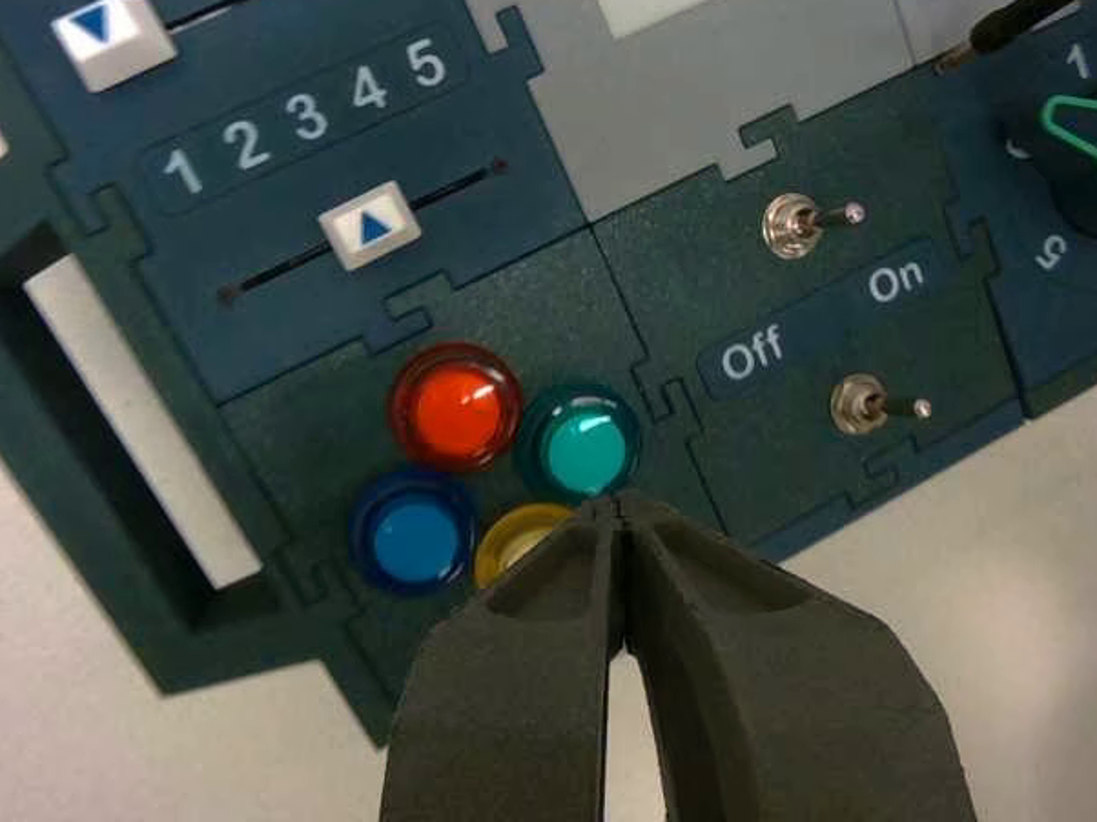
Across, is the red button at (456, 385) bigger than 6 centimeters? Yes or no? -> no
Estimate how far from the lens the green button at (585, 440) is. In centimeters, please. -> 19.5
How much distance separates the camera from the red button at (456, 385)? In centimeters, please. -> 18.7
